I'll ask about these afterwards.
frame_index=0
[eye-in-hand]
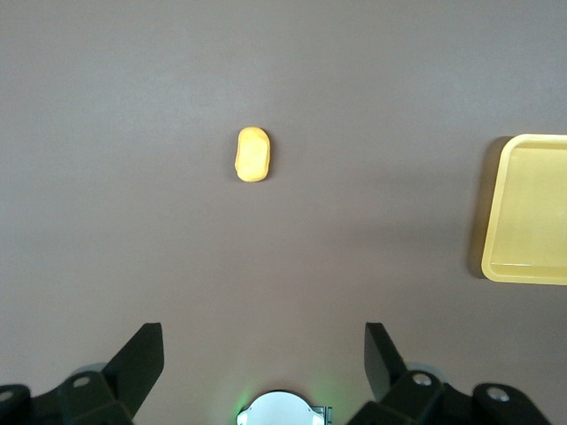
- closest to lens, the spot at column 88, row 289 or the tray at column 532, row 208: tray at column 532, row 208
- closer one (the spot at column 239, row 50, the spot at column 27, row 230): spot at column 239, row 50
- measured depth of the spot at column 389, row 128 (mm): 588
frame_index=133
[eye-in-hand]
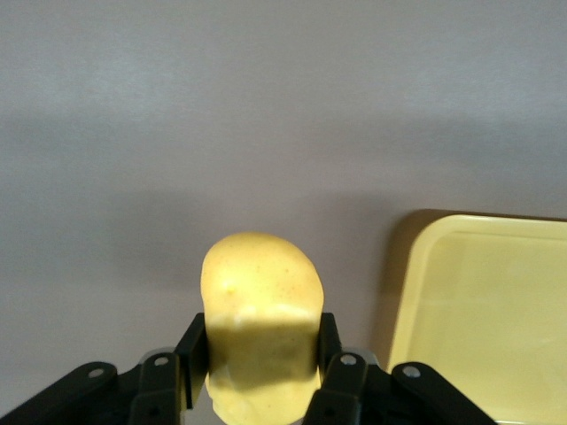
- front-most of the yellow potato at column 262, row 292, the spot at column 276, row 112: yellow potato at column 262, row 292
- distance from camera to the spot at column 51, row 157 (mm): 291
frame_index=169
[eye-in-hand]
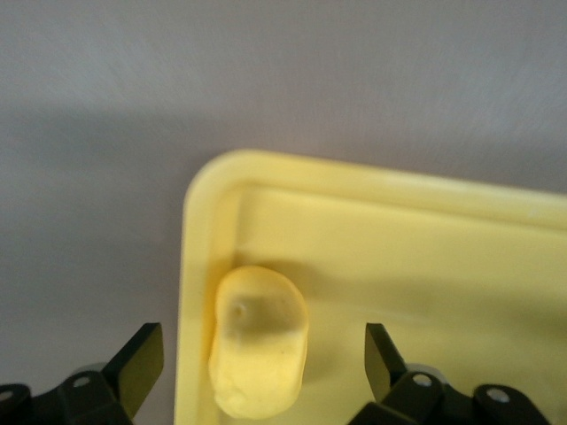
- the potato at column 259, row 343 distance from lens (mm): 196
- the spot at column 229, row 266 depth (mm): 221
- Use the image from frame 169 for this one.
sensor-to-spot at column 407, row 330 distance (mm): 223
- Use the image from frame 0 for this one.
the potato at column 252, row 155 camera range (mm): 563
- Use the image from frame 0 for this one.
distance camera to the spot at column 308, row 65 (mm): 572
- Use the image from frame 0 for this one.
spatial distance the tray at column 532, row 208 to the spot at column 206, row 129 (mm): 591
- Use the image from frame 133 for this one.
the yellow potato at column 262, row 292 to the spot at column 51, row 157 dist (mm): 261
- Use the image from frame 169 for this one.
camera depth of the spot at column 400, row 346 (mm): 227
